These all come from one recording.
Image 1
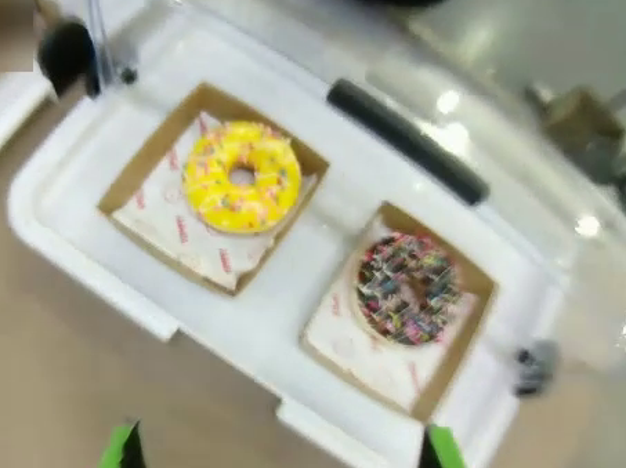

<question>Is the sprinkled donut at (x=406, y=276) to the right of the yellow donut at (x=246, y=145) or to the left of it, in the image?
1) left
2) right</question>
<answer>2)</answer>
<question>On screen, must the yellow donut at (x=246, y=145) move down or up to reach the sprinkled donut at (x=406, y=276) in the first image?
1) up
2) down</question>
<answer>2)</answer>
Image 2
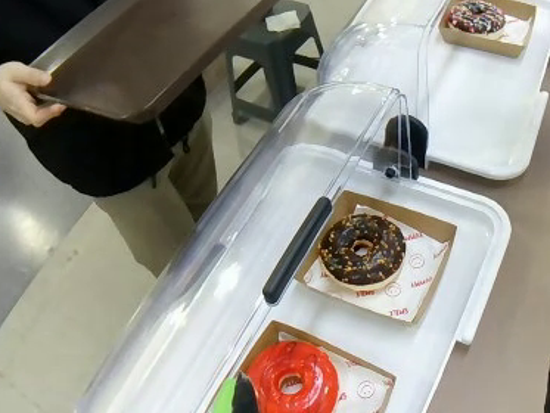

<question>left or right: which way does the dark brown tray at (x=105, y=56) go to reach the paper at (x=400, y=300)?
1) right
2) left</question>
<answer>1)</answer>
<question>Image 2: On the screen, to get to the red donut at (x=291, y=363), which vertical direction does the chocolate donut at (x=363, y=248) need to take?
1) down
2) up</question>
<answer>1)</answer>
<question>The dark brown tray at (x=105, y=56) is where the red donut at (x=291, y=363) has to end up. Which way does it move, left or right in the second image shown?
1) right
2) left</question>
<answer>2)</answer>
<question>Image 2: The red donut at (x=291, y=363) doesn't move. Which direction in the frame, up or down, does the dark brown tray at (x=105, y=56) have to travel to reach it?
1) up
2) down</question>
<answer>2)</answer>
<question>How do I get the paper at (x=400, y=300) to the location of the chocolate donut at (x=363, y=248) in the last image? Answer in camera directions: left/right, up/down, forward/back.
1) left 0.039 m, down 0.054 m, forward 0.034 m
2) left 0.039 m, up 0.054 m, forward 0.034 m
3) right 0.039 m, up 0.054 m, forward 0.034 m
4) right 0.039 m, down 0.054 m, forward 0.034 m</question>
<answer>2)</answer>
